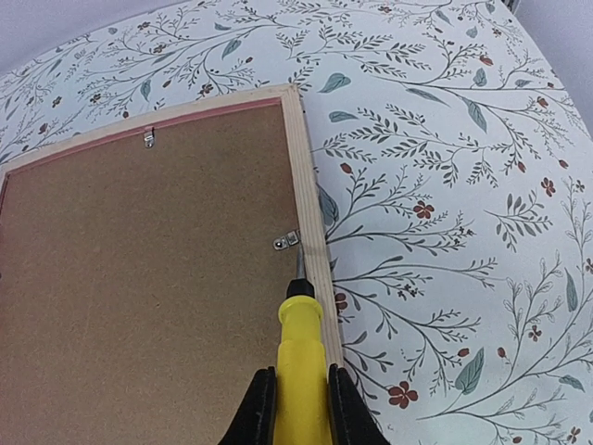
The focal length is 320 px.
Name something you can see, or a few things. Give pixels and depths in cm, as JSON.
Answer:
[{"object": "screwdriver", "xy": [301, 357], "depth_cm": 9.6}]

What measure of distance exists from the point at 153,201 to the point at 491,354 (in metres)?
0.262

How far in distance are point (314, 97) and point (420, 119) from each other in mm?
90

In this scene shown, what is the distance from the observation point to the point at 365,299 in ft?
0.637

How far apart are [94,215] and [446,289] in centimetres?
26.6

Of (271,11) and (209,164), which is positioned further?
(271,11)

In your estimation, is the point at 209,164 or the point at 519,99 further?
the point at 519,99

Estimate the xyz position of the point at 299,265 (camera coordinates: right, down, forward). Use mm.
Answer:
(1, 27, 192)

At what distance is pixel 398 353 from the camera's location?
0.181 meters

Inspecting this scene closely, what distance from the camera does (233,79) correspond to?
0.267 metres

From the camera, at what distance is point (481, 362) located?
0.173m

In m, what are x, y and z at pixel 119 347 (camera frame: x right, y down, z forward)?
(-0.121, 0.086, 0.179)

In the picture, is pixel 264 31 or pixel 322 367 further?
pixel 264 31

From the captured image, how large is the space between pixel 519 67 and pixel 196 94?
34.1 centimetres

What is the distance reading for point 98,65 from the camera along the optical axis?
0.990ft

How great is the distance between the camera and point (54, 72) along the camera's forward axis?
314mm

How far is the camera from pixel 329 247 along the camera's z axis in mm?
207

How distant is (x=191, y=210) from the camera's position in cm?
20.9
